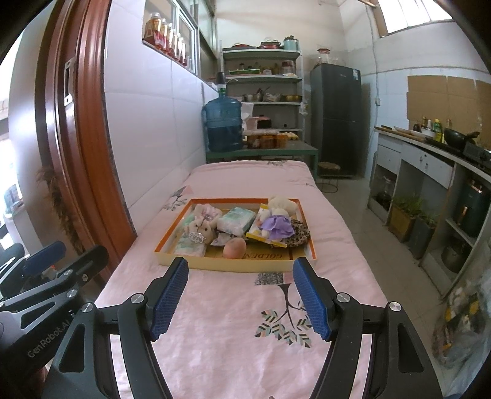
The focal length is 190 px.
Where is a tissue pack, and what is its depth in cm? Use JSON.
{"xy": [237, 219], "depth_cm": 36.9}
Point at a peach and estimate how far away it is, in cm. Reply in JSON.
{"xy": [234, 247], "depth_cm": 33.1}
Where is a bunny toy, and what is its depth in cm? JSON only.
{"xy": [201, 228], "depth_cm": 35.5}
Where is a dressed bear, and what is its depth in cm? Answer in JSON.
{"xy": [277, 222], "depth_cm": 33.7}
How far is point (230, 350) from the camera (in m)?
0.195
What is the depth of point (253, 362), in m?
0.177
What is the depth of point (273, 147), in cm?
130.3
